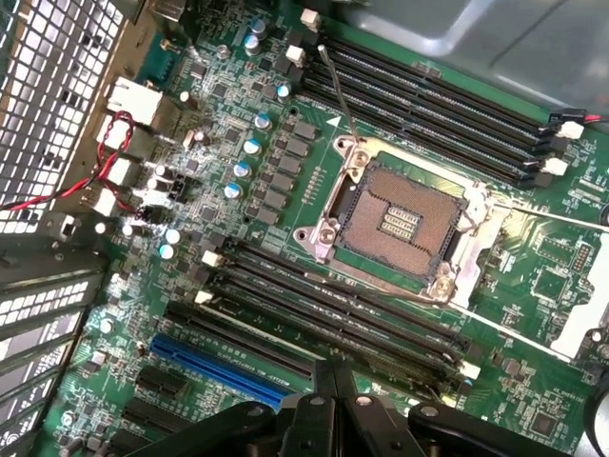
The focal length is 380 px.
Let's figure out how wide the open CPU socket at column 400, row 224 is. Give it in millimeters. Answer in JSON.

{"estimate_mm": 86}

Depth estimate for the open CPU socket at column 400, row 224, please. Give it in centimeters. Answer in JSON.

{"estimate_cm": 21.0}

